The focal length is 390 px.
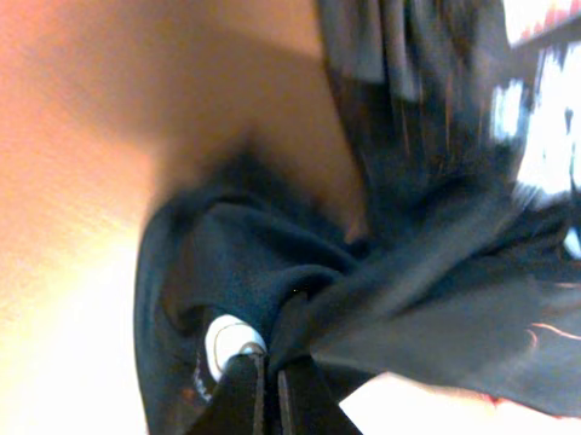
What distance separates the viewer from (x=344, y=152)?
19.6cm

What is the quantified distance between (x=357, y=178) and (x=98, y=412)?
0.177 meters

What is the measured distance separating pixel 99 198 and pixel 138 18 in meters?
0.083

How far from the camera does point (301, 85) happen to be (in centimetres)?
18.7

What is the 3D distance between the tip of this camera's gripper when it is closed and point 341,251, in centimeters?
11.0

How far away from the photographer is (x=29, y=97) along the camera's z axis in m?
0.166

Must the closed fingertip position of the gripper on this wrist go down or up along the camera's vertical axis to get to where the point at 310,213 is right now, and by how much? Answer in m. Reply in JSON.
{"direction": "up", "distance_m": 0.037}

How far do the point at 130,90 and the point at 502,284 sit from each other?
21.6 centimetres

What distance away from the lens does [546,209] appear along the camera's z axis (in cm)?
22.2

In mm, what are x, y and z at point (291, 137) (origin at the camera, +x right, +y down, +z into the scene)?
(0, -39, 190)

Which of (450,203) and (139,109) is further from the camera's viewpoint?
(450,203)

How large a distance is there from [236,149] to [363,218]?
7.3cm

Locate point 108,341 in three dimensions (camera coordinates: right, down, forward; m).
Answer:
(-0.090, 0.061, 0.188)

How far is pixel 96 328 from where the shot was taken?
0.612 feet

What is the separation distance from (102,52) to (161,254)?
0.095 metres

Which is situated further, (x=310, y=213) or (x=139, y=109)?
(x=310, y=213)

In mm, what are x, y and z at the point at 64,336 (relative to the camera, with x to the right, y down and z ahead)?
(-110, 58, 184)

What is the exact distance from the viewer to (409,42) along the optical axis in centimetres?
19.2

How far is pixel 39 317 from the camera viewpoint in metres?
0.181

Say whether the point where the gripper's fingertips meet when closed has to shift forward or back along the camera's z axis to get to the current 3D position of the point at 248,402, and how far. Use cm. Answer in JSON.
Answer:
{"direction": "back", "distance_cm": 3.4}

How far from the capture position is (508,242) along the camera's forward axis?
223 mm

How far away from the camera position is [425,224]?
0.205 m

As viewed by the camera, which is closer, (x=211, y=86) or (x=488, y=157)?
(x=211, y=86)

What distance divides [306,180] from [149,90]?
85mm

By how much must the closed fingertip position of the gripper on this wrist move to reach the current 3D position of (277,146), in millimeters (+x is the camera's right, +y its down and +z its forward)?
(-1, -69, 95)
